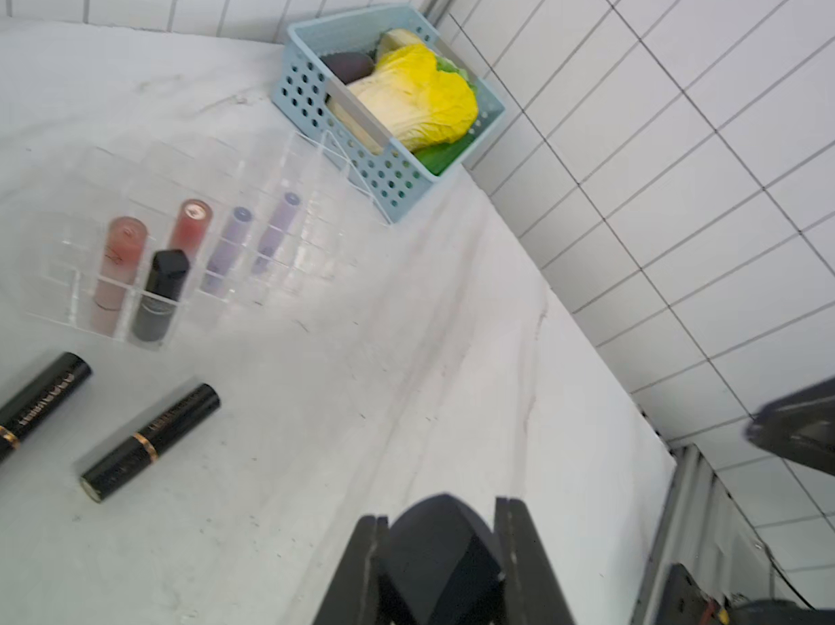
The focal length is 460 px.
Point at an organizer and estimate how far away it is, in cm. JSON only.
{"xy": [125, 181], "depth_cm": 35.5}
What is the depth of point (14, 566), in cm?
22.0
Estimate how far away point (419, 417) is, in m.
0.405
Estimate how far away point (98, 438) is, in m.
0.265
